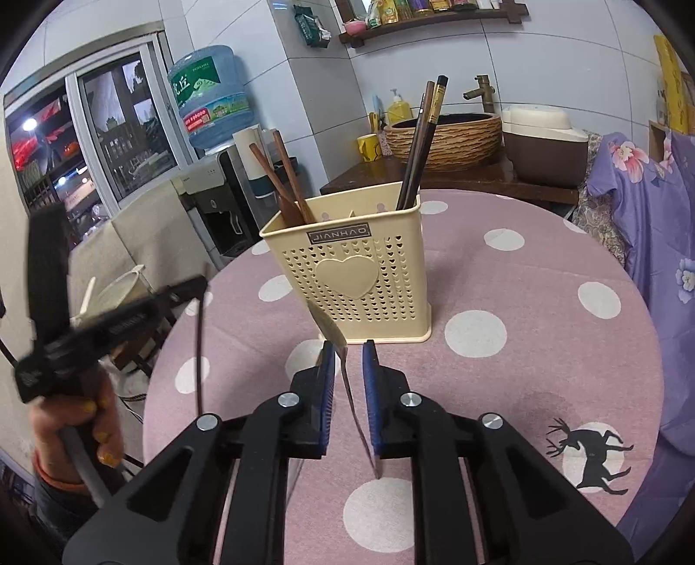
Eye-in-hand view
| measured depth of pixel (299, 195) (millimetres) | 270 |
| distance pixel (306, 461) to pixel (454, 248) (millimetres) | 358 |
| pixel (482, 158) to pixel (145, 416) straight line (millimetres) | 949 |
| line length pixel (299, 195) to pixel (290, 330) (millimetres) | 180 |
| distance from camera to pixel (290, 330) (millimetres) | 354 |
| pixel (145, 416) vs pixel (306, 461) farther | pixel (145, 416) |
